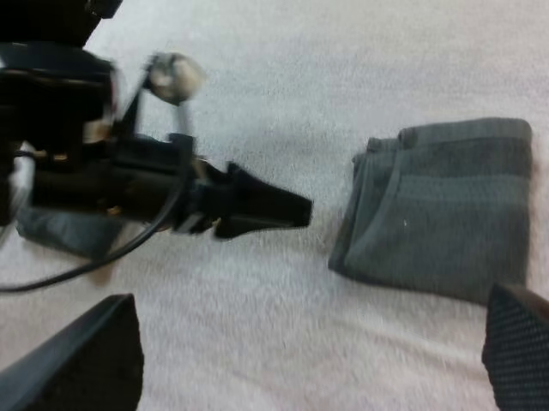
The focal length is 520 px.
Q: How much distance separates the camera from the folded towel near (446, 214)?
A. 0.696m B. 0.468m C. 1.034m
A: B
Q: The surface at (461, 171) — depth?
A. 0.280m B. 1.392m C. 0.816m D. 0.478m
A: D
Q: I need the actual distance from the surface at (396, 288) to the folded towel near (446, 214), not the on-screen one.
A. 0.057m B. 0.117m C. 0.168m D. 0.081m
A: D
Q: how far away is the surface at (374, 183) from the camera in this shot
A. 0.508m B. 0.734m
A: A
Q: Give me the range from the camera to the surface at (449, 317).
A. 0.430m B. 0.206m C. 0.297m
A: A
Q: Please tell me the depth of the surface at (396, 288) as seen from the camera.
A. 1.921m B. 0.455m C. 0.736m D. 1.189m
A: B
